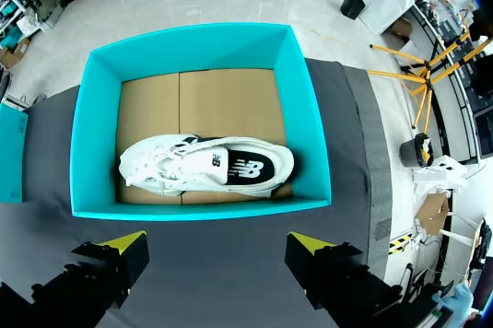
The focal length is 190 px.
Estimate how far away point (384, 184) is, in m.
0.353
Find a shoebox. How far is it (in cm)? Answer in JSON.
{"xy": [227, 78], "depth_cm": 38.3}
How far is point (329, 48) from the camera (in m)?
1.253
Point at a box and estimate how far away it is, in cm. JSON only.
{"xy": [180, 51], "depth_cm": 31.3}
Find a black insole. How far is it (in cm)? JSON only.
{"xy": [250, 168], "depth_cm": 31.3}
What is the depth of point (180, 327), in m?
0.324
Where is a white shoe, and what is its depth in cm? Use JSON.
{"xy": [163, 164], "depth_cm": 28.2}
